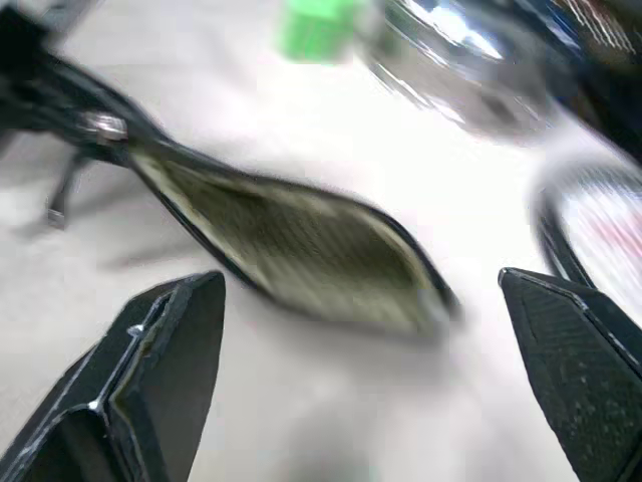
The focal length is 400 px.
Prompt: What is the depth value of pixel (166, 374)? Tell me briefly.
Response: Depth: 6.5 cm.

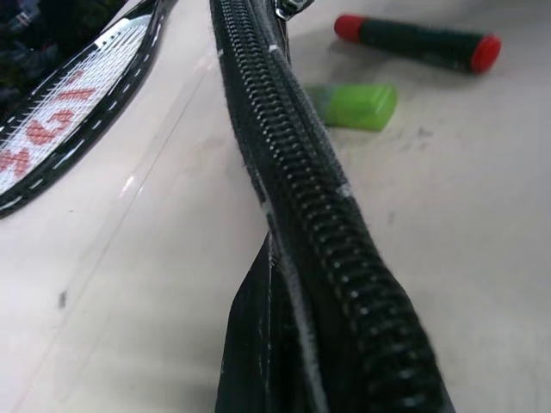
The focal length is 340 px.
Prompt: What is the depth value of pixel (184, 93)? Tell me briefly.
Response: Depth: 31.8 cm.

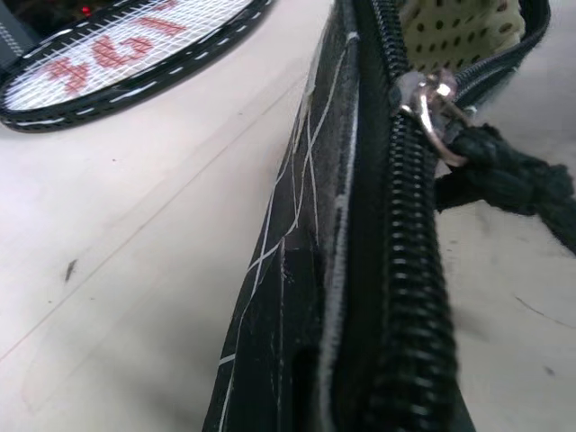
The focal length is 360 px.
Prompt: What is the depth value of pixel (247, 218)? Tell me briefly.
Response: Depth: 18.6 cm.

